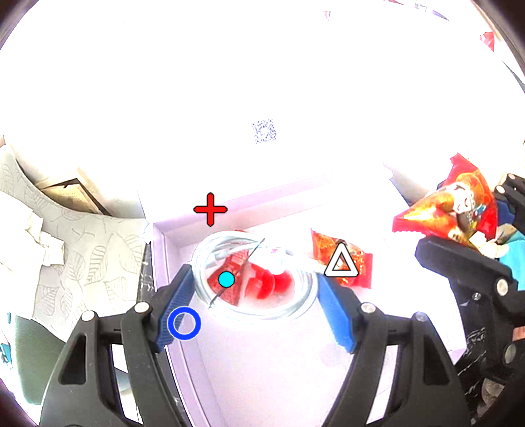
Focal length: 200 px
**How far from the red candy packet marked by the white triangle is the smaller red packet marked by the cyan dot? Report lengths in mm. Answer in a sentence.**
The Euclidean distance from the smaller red packet marked by the cyan dot to the red candy packet marked by the white triangle measures 100 millimeters.

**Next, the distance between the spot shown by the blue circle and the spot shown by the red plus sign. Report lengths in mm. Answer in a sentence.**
In the real scene, the spot shown by the blue circle and the spot shown by the red plus sign are separated by 99 millimeters, point to point.

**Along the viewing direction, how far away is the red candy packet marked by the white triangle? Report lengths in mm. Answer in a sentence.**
The camera depth at the red candy packet marked by the white triangle is 154 millimeters.

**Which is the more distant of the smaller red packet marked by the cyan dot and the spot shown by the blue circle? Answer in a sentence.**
Out of the smaller red packet marked by the cyan dot and the spot shown by the blue circle, the one further from the camera is the smaller red packet marked by the cyan dot.

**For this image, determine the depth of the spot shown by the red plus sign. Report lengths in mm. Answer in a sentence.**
From the lens, the spot shown by the red plus sign is about 163 millimeters away.

